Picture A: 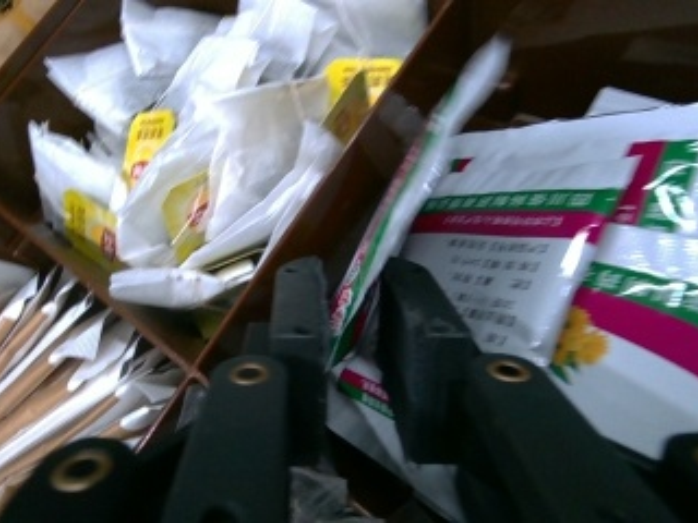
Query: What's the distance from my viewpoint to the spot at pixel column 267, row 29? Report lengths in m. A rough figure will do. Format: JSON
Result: {"value_m": 0.15}
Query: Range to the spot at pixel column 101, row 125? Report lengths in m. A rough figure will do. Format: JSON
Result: {"value_m": 0.17}
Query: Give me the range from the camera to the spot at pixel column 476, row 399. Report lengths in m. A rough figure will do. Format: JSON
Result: {"value_m": 0.07}
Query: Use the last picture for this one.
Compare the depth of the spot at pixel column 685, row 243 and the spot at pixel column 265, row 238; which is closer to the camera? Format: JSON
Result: {"value": "spot at pixel column 685, row 243"}
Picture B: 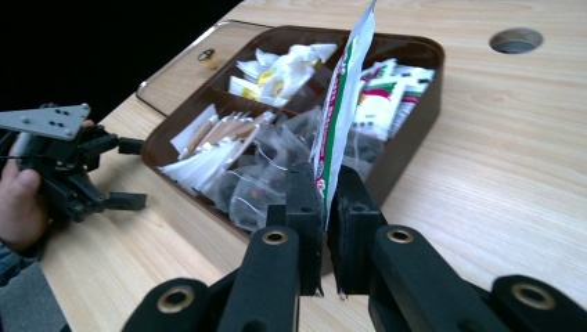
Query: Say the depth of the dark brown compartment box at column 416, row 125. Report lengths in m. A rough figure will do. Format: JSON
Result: {"value_m": 0.26}
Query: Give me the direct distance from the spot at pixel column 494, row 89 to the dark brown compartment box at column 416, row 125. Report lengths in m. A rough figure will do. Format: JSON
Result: {"value_m": 0.12}
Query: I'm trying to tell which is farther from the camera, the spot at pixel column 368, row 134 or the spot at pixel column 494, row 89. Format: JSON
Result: {"value": "spot at pixel column 494, row 89"}
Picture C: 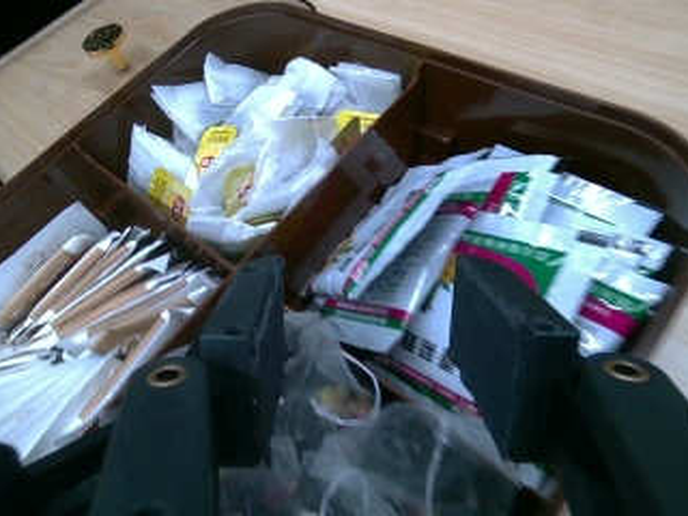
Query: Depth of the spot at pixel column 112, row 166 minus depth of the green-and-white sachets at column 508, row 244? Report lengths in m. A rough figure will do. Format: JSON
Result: {"value_m": 0.08}
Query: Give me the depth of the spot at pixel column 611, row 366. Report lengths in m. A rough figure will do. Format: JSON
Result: {"value_m": 0.07}
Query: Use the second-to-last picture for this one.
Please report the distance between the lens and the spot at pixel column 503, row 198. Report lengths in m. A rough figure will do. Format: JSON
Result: {"value_m": 0.24}
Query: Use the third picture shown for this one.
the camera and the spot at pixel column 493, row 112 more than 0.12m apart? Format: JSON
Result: {"value": true}
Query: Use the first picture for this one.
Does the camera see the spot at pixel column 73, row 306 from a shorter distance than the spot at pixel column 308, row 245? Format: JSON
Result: {"value": false}
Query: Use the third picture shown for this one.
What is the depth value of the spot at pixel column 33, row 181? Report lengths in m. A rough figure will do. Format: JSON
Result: {"value_m": 0.22}
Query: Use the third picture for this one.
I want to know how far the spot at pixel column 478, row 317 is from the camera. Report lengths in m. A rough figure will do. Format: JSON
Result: {"value_m": 0.09}
